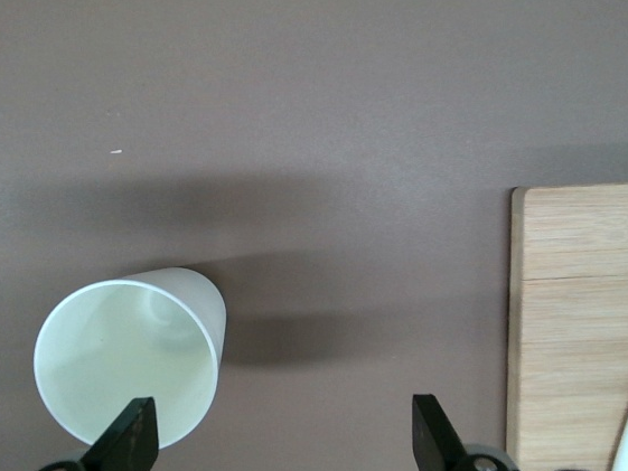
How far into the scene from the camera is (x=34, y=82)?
0.790ft

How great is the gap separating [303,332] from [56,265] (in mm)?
151

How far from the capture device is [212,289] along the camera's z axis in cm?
24.2

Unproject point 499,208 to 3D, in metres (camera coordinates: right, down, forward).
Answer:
(0.109, -0.016, 0.254)

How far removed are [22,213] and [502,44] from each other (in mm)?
290

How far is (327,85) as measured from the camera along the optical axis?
9.64 inches

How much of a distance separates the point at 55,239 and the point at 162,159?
0.079m

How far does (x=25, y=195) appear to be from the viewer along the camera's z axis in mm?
247

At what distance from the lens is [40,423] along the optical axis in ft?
0.860

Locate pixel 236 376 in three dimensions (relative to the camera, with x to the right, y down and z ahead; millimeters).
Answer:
(-47, 86, 262)

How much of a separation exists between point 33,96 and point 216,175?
0.111m

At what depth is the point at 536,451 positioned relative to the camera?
10.13 inches

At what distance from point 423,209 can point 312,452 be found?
166 millimetres

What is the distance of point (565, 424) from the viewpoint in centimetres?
25.5

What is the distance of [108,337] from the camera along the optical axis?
8.73 inches

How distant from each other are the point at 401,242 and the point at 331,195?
0.049m

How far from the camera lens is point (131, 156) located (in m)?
0.246

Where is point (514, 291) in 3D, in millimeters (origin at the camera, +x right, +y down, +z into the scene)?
(118, 33, 253)
